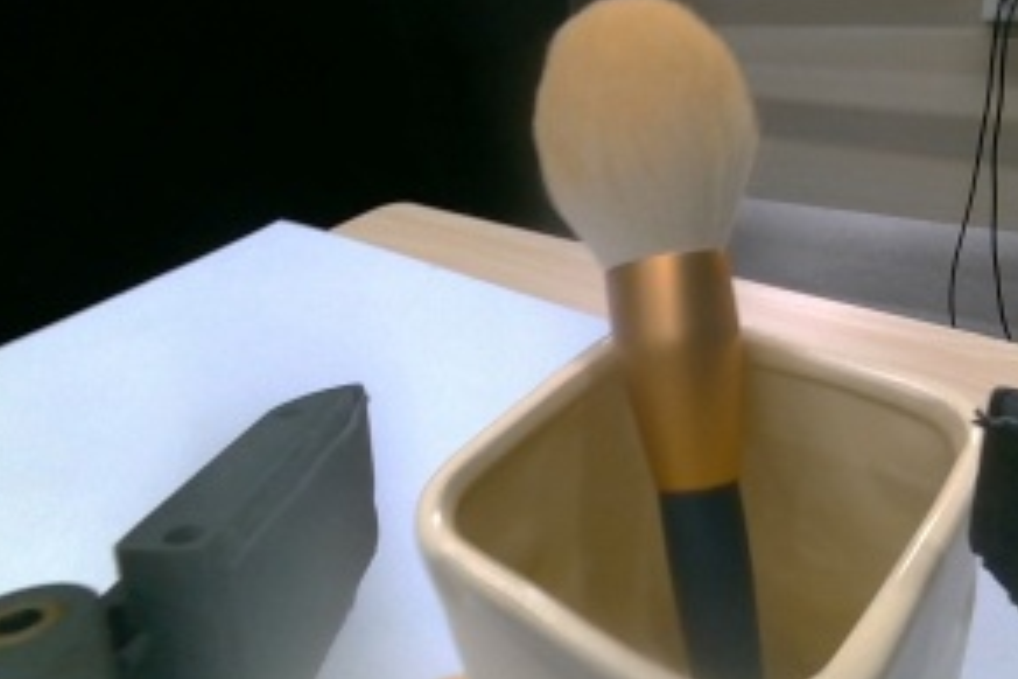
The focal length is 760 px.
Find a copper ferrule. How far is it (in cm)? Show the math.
Location: (673, 316)
Endpoints: (664, 258), (702, 486)
Size in pixels = √((702 - 664)² + (486 - 258)²) = 231 px
Real size ≈ 4.5 cm
Depth = focal length · real size / size in pixels = 760 · 4.5 / 231 = 14.8 cm
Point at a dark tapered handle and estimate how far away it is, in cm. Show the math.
Location: (701, 512)
Endpoints: (677, 597), (753, 586)
Size in pixels = √((753 - 677)² + (597 - 586)²) = 77 px
Real size ≈ 1.5 cm
Depth = focal length · real size / size in pixels = 760 · 1.5 / 77 = 14.8 cm
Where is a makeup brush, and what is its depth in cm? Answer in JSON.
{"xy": [645, 113], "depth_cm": 13.3}
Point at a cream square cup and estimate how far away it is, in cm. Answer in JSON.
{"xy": [540, 533], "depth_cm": 16.1}
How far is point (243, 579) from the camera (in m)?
0.065
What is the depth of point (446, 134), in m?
1.298
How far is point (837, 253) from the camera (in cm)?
153.4
